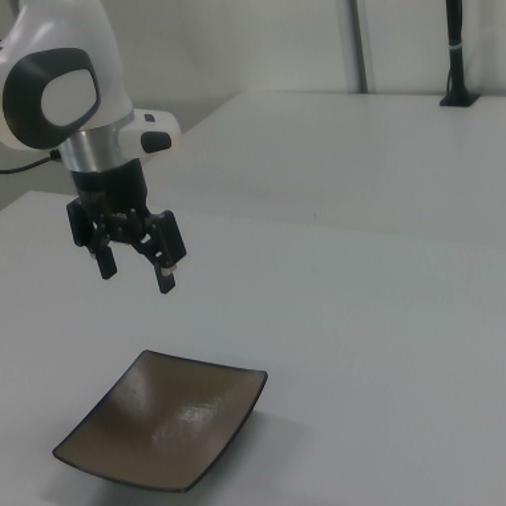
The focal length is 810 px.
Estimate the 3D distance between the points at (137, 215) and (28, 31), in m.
0.232
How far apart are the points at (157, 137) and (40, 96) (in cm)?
15.8
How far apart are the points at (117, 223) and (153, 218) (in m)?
0.053
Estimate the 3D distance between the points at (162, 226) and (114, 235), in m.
0.077
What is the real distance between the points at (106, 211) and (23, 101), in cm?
18.8
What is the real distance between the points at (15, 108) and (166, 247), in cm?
24.0
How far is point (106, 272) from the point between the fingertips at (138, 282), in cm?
4.5
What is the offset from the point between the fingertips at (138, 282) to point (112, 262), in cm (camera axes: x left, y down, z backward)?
3.6, -2.4, -1.8
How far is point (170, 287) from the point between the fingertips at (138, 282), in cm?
5.6
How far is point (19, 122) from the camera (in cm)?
72.9
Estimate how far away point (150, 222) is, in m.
0.890
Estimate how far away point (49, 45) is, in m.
0.753
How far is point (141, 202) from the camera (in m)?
0.901
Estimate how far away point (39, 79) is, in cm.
72.7
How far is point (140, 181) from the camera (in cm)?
89.6
